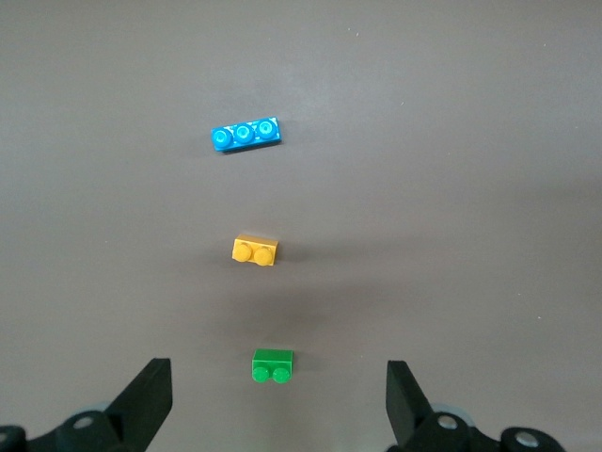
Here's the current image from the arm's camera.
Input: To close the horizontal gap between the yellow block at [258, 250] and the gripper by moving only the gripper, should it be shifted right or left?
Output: left
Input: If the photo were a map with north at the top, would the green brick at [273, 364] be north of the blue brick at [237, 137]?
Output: no
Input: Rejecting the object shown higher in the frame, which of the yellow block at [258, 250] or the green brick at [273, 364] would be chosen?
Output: the green brick
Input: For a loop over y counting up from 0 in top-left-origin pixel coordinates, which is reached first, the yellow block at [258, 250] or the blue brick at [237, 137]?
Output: the blue brick
